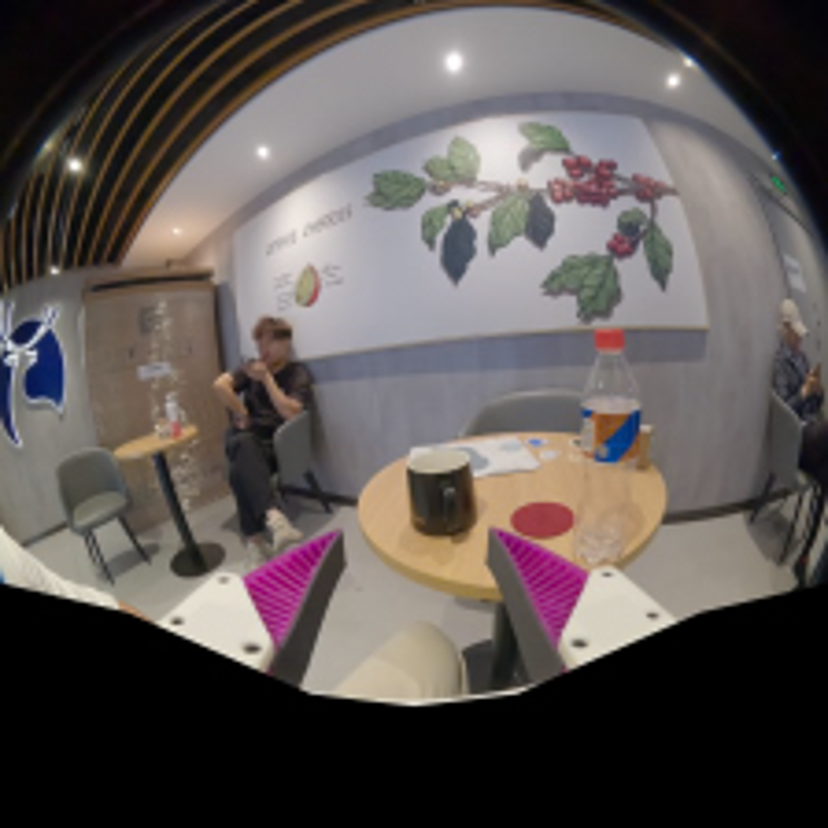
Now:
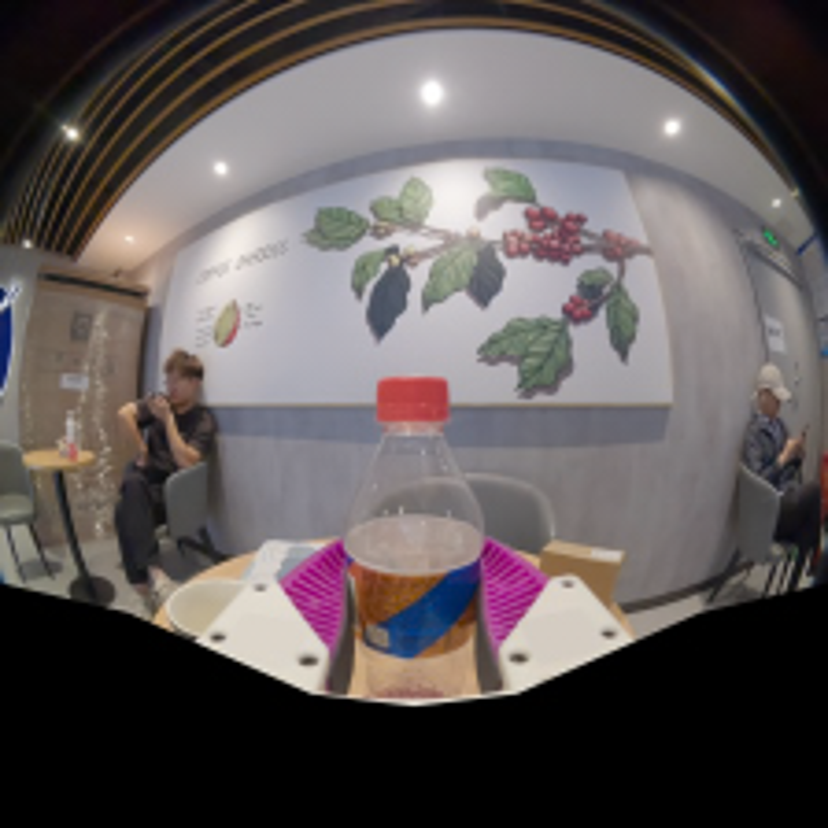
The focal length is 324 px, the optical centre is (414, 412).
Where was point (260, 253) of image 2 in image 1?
[326, 219]
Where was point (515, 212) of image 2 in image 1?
[554, 162]
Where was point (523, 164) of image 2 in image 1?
[551, 116]
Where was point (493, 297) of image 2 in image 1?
[548, 239]
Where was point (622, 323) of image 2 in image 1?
[659, 257]
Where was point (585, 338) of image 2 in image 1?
[629, 270]
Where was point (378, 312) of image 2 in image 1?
[451, 259]
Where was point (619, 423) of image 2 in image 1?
[664, 343]
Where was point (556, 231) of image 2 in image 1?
[592, 177]
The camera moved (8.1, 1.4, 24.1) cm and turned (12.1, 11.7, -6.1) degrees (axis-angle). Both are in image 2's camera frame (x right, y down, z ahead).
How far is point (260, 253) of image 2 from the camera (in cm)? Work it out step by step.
Match in image 1: (326, 219)
Lens distortion: too large to triangulate
Depth by eye ≈ 147.0 cm
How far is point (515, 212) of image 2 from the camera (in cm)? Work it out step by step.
Match in image 1: (554, 162)
Lens distortion: too large to triangulate
Depth by eye ≈ 116.8 cm
